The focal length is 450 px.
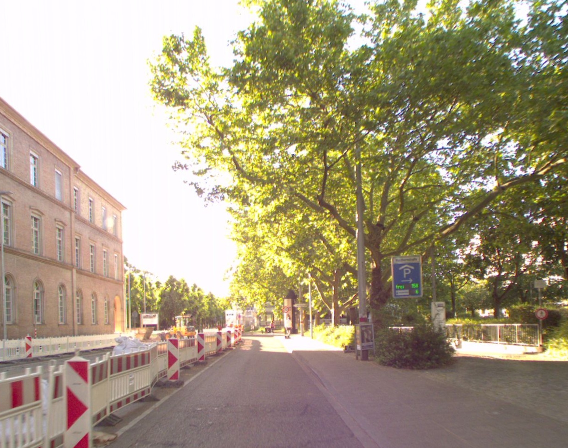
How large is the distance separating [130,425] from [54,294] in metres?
25.7

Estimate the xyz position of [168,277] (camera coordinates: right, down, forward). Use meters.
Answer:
(-18.16, 8.19, 69.09)

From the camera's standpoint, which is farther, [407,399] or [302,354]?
[302,354]

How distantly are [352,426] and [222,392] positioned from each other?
4.30 metres

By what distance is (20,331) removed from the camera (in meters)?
24.0

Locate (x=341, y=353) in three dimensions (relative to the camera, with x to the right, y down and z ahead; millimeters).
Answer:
(2417, 5461, 18710)

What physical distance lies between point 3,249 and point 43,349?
5.65 m

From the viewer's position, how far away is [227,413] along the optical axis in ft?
24.0

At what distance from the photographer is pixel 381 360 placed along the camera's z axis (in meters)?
13.3

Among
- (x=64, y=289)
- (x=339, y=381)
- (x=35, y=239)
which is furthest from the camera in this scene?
(x=64, y=289)

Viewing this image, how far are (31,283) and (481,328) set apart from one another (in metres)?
25.5

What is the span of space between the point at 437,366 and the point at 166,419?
8.87 m

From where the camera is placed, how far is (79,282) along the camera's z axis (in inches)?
1325

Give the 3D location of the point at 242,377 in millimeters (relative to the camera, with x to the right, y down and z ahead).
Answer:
(-1214, 4326, 12285)

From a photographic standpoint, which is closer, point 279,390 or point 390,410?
point 390,410

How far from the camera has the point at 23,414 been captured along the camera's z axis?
161 inches

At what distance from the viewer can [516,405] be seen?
6.94 m

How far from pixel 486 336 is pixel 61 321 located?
2664 cm

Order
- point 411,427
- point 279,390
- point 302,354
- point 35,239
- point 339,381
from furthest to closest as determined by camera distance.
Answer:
point 35,239
point 302,354
point 339,381
point 279,390
point 411,427

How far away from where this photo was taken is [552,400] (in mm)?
7300

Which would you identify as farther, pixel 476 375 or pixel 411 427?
pixel 476 375

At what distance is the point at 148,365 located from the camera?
8.57 m

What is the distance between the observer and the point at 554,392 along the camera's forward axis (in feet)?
26.6
